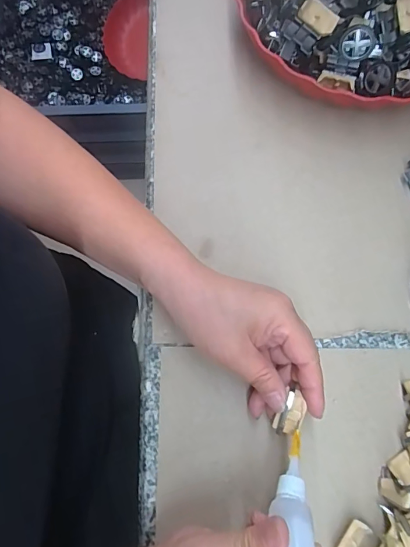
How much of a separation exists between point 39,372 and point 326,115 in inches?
12.34

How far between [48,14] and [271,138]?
883 millimetres

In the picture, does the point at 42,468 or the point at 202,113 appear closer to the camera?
the point at 42,468

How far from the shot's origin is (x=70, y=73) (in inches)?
36.36

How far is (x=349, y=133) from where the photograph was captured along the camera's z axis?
0.363 metres

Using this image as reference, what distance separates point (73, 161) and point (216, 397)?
8.17 inches

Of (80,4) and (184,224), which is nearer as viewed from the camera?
(184,224)

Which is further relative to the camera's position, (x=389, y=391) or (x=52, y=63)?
(x=52, y=63)

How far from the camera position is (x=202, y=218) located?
0.349 metres

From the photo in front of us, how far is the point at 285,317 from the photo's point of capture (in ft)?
0.900

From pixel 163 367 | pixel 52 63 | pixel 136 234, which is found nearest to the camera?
pixel 136 234

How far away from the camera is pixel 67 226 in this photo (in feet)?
0.998

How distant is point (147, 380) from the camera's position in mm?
326

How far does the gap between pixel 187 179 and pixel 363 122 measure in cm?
17.0

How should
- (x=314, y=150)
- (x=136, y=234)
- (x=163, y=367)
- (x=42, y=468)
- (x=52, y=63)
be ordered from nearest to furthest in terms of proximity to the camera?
(x=42, y=468)
(x=136, y=234)
(x=163, y=367)
(x=314, y=150)
(x=52, y=63)

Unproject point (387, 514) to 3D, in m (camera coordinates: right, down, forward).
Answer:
(0.126, 0.163, 0.307)

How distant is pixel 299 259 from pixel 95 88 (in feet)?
2.647

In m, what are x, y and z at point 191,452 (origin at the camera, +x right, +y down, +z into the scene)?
(-0.010, 0.129, 0.318)

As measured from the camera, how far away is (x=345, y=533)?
30.0cm

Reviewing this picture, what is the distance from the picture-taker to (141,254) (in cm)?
28.8

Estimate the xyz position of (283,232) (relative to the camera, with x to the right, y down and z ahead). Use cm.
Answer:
(6.7, -3.7, 34.9)

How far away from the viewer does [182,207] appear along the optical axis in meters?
0.350

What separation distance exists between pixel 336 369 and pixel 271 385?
0.074 metres
